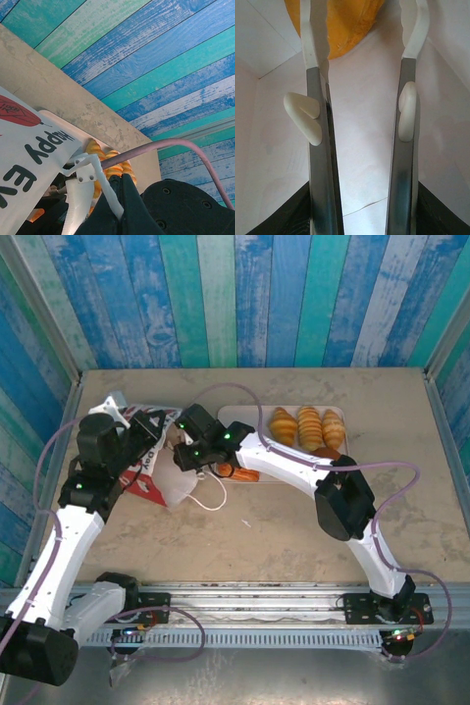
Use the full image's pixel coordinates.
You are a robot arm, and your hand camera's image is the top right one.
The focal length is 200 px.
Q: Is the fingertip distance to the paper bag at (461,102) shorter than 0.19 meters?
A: yes
